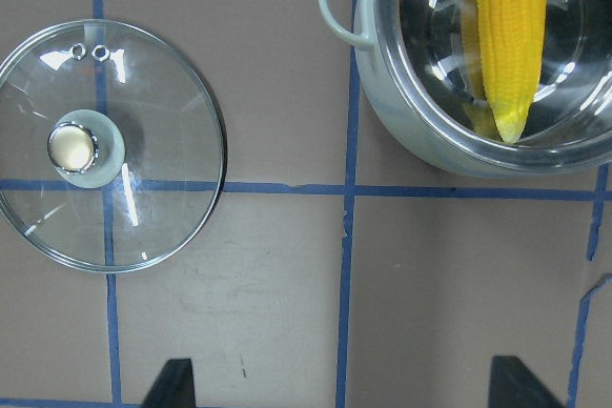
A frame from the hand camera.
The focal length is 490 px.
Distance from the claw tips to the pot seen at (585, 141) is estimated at 28.7 centimeters.
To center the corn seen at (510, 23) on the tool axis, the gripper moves 13.4 centimeters right and 16.0 centimeters up.
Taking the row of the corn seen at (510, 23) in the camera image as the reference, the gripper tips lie below it.
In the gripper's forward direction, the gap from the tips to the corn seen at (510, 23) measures 24.2 centimeters.
